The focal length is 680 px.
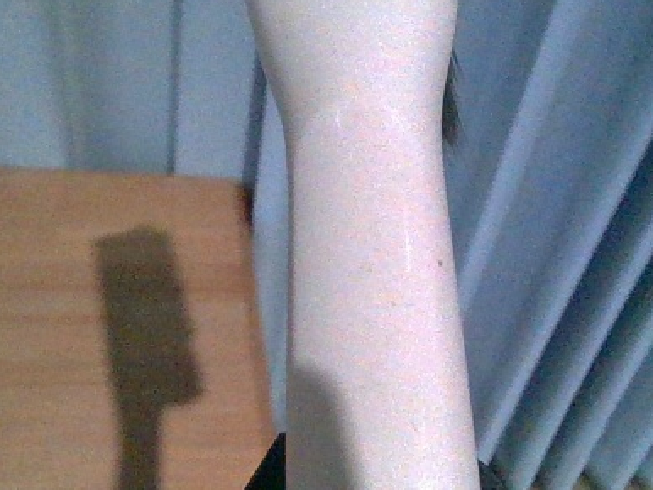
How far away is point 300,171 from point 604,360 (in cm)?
87.1

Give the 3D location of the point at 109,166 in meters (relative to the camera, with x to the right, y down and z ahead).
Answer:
(-0.227, -0.081, 0.706)

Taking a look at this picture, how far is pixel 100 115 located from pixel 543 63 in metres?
0.433

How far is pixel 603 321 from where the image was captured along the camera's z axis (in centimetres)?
78.5

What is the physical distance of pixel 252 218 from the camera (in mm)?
676

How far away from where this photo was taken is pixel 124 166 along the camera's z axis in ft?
2.325

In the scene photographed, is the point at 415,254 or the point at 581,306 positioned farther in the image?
the point at 581,306

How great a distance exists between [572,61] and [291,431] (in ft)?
2.178

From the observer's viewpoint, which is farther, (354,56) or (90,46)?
(90,46)

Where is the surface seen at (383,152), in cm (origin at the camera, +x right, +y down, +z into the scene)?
(0.8, -1.2, 9.3)

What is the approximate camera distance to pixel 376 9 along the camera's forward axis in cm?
10.2

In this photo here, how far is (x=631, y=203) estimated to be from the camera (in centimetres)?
69.5

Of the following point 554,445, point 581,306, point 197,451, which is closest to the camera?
point 197,451

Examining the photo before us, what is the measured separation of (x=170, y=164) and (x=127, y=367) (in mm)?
304

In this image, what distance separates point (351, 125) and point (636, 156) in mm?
646

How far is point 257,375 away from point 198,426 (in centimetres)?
6.4

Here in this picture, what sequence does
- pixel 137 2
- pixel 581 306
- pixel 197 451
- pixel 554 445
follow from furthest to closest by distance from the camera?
1. pixel 554 445
2. pixel 581 306
3. pixel 137 2
4. pixel 197 451

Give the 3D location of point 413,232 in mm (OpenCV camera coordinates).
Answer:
(11, -2, 88)

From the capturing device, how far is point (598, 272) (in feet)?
2.497

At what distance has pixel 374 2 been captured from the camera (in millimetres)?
102

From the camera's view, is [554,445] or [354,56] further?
[554,445]

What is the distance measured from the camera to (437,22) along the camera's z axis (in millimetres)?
106

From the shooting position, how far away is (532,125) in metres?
0.695
